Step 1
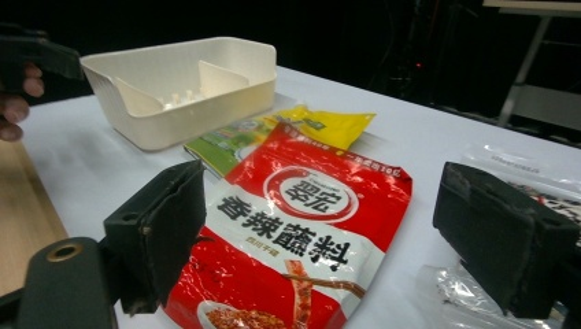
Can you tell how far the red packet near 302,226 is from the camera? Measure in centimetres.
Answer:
Depth: 23.2cm.
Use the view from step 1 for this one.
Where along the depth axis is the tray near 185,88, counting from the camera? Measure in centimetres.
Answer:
Approximately 48.4cm.
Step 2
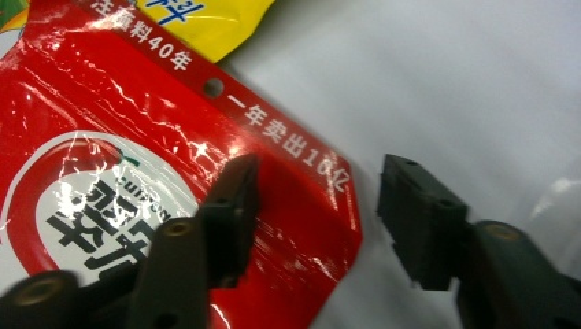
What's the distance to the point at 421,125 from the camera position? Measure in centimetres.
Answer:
Estimated at 11.7cm.
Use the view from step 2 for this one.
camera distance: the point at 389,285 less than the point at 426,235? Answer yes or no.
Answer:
no
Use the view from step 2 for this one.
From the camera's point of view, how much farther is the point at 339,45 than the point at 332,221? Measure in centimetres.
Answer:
Looks like 2.1cm.
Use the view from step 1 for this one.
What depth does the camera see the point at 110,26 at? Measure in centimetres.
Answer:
It's roughly 87.9cm from the lens.
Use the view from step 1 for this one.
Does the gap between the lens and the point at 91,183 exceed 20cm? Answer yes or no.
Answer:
yes
